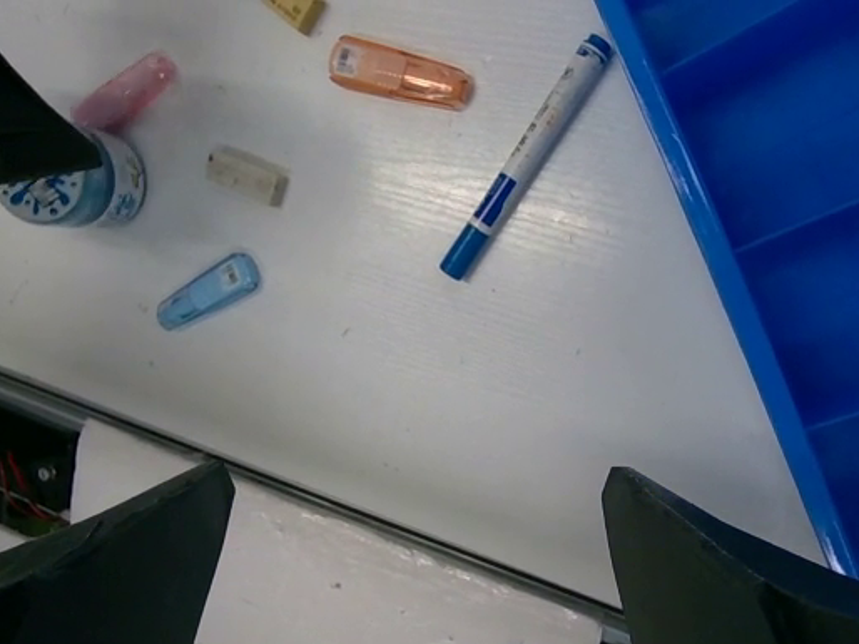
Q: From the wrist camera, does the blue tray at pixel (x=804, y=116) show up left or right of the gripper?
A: right
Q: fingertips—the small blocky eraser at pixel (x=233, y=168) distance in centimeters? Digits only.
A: 33.4
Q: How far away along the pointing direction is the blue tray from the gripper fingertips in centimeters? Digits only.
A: 22.1
